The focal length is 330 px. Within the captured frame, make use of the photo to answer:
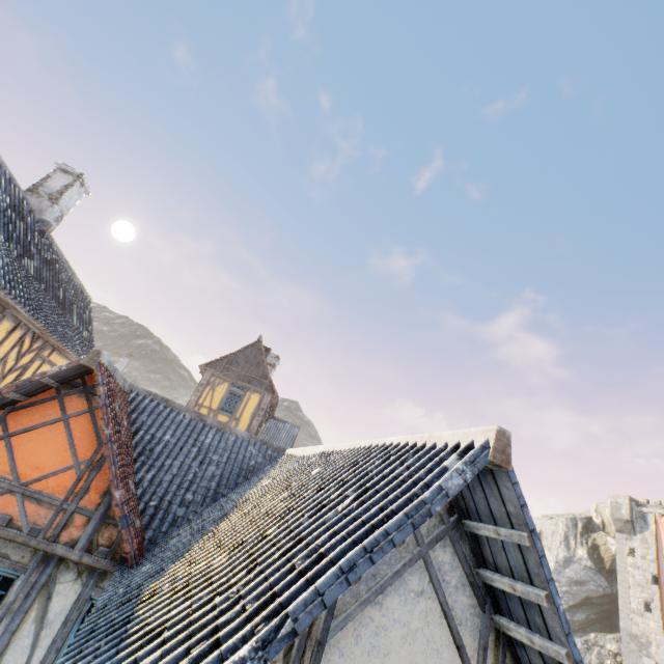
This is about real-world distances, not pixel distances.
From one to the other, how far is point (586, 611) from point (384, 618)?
1536 inches

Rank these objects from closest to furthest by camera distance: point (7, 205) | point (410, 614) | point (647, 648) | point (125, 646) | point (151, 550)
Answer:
point (125, 646)
point (410, 614)
point (151, 550)
point (7, 205)
point (647, 648)

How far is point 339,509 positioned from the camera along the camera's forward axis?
10.3 ft

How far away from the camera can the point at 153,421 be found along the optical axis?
8273 mm

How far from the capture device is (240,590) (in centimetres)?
267

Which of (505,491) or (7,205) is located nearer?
(505,491)

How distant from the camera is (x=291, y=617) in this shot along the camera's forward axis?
1959mm

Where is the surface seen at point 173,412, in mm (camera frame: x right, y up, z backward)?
(-4233, -2151, -8883)

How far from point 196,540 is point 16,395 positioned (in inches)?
152

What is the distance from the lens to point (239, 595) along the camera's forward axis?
2.54 m

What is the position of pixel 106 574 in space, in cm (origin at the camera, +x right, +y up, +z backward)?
(-401, -431, -590)

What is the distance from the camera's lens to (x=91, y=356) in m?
5.83

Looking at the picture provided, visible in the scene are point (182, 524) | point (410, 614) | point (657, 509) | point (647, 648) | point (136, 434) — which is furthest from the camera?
point (657, 509)

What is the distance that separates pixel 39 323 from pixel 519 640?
1143cm

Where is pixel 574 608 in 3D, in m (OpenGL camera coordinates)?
(20.83, -23.77, -28.55)

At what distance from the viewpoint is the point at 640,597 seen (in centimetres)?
2467

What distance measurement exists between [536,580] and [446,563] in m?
0.79

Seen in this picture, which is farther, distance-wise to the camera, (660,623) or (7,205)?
(660,623)

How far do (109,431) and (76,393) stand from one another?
1.30 metres

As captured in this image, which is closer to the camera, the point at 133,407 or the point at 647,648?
the point at 133,407

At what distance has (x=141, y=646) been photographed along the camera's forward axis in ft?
8.20

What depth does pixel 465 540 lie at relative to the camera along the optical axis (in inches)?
134

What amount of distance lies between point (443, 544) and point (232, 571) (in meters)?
2.06
